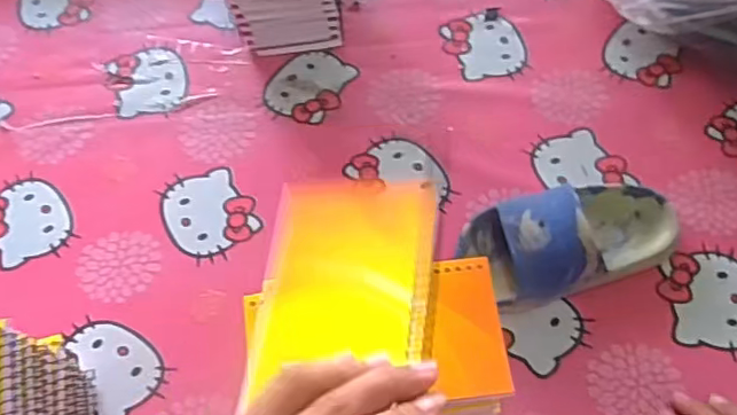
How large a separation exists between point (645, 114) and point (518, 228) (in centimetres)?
19.3

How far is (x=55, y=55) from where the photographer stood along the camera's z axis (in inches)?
25.54

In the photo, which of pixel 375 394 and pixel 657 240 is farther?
pixel 657 240

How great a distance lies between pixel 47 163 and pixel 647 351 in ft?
1.73

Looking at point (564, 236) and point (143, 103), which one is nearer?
point (564, 236)

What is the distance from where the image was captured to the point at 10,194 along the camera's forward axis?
576 millimetres

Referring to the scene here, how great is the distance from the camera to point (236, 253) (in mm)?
537

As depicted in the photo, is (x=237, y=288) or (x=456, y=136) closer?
(x=237, y=288)

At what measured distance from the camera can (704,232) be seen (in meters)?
0.53

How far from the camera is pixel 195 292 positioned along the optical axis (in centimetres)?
52.3

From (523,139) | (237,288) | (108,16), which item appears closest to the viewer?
(237,288)

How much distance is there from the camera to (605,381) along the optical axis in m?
0.47

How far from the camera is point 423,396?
25.0cm

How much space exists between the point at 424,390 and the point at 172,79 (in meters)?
0.47

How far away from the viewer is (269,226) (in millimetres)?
546

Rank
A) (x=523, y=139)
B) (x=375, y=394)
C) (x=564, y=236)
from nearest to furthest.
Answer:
(x=375, y=394), (x=564, y=236), (x=523, y=139)

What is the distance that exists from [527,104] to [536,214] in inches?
5.68

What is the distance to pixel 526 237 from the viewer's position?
0.48 meters

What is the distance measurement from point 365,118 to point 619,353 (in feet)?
0.96

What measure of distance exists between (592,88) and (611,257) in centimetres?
17.7

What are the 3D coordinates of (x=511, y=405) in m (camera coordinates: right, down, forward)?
(0.104, 0.143, 0.466)

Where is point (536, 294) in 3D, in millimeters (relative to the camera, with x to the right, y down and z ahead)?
(126, 65, 482)

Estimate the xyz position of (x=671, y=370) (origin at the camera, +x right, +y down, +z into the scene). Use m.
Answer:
(0.223, 0.120, 0.470)
